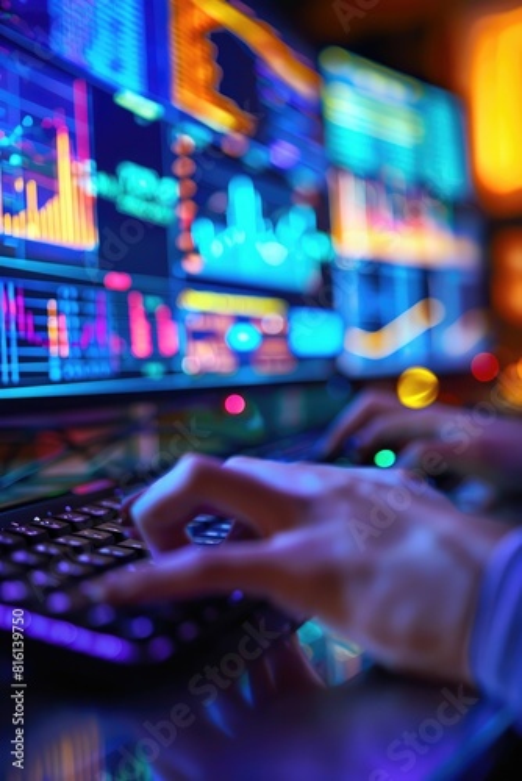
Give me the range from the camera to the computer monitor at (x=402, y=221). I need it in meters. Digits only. 1.31
